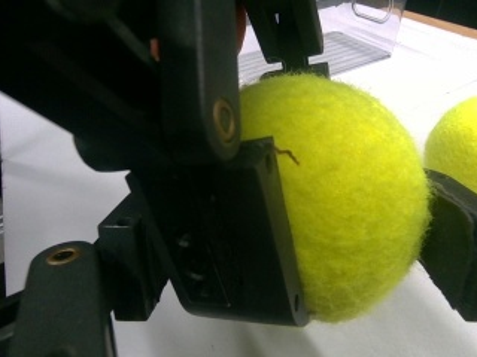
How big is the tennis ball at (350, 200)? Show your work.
True size ~ 5.1 cm
Opposite edges: (303, 74), (386, 293)
Size in the image = sqrt((386 - 303)**2 + (293 - 74)**2) = 234 px
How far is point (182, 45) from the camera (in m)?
0.046
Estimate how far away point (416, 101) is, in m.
0.275
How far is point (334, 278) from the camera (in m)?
0.064
